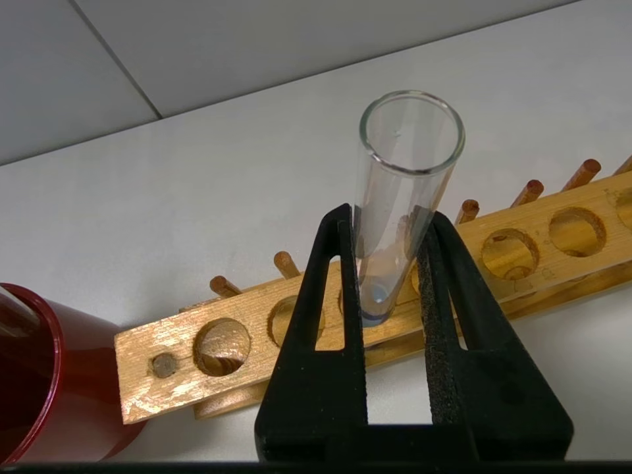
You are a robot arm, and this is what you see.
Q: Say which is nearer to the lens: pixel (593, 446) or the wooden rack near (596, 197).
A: wooden rack near (596, 197)
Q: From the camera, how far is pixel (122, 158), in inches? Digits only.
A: 12.5
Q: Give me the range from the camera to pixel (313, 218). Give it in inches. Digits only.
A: 10.8
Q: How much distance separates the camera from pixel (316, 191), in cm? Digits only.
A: 28.2
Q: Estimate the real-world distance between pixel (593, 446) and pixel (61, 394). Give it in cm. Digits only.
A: 24.6
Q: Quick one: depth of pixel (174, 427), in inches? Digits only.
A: 9.4
